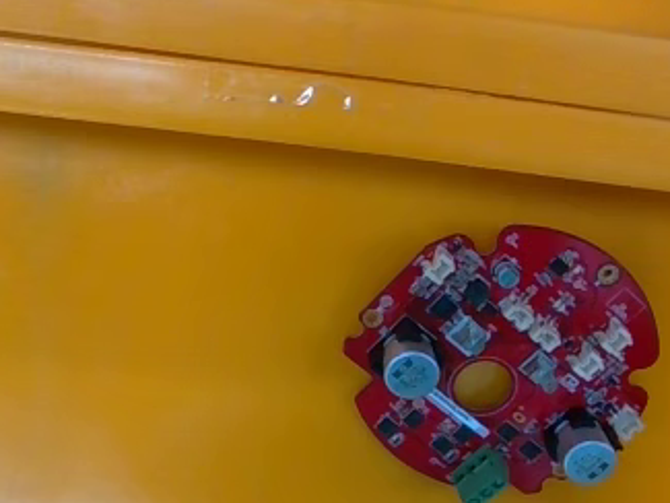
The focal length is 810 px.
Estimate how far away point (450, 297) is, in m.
0.238
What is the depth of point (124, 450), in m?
0.265
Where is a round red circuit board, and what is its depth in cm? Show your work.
Position in the image: (508, 363)
Endpoints: (357, 394), (656, 332)
Span in the image = √((656 - 357)² + (394 - 332)²) = 305 px
Real span ≈ 9.1 cm
Depth = focal length · real span / span in the image = 810 · 9.1 / 305 = 24.2 cm
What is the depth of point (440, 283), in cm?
23.6
